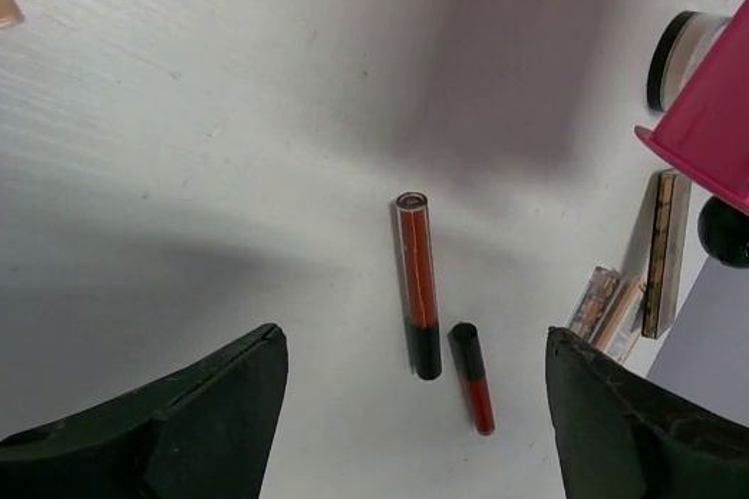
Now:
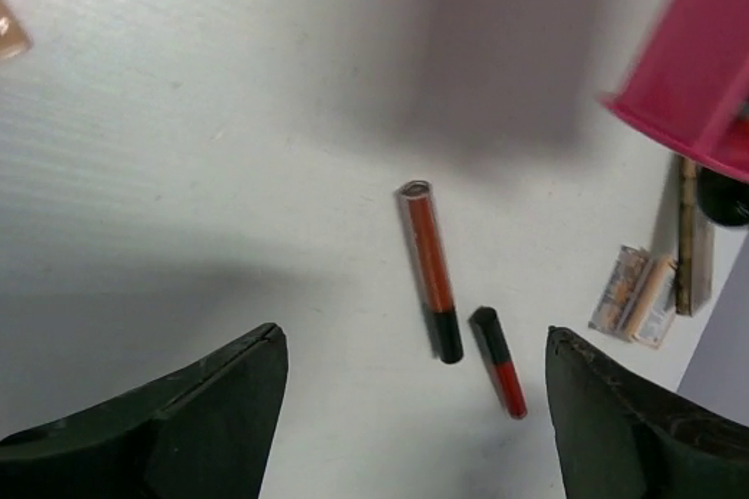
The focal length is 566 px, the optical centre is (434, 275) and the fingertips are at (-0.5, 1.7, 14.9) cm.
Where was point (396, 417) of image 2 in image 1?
[368, 432]
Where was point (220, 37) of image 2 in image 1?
[227, 28]
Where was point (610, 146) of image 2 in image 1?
[596, 168]
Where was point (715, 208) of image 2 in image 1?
[720, 245]
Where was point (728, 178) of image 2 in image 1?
out of view
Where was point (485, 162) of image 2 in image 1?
[479, 178]
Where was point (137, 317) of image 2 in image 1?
[113, 321]
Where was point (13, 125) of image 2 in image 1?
out of view
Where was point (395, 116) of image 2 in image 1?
[398, 124]
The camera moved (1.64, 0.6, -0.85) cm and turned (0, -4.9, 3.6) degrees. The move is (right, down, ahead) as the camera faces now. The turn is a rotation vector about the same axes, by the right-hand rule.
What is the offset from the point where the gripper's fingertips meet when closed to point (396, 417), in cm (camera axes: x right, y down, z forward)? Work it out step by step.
In image 1: (368, 432)
Lens distortion: small
With the camera's turn undone = (368, 432) rotated by (0, 4.9, -3.6) degrees = (427, 433)
Disparity in x = 427 − 396 = 31 px
Pixels from centre = 427 − 434 = -7 px
Depth = (focal length × move right − pixels from centre × move ahead) / disparity = (566 × 1.64 − (-7) × (-0.85)) / 31 = (928.24 − 5.95) / 31 = 922.29 / 31 = 29.8 cm
Right of the camera = (x − centre x) × depth / focal length = (396 − 434) × 29.8 / 566 = -2.0 cm
Down from the camera = (y − centre y) × depth / focal length = (417 − 275) × 29.8 / 566 = 7.5 cm
From the fingertips = (right, down, depth) − fingertips = (-2.0, 7.5, 29.8) − (-0.5, 1.7, 14.9) = (-1.5, 5.8, 14.9) cm
Would closing now pinch that exact spot? no
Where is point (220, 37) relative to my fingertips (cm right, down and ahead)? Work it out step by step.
In image 1: (227, 28)
Lens distortion: small
With the camera's turn undone = (227, 28) rotated by (0, 4.9, -3.6) degrees = (266, 47)
Disparity in x = 266 − 220 = 46 px
Pixels from centre = 266 − 434 = -168 px
Depth = (focal length × move right − pixels from centre × move ahead) / disparity = (566 × 1.64 − (-168) × (-0.85)) / 46 = (928.24 − 142.8) / 46 = 785.44 / 46 = 17.1 cm
Right of the camera = (x − centre x) × depth / focal length = (220 − 434) × 17.1 / 566 = -6.5 cm
Down from the camera = (y − centre y) × depth / focal length = (37 − 275) × 17.1 / 566 = -7.2 cm
From the fingertips = (right, down, depth) − fingertips = (-6.5, -7.2, 17.1) − (-0.5, 1.7, 14.9) = (-6.0, -8.9, 2.2) cm
Would closing now pinch that exact spot? no
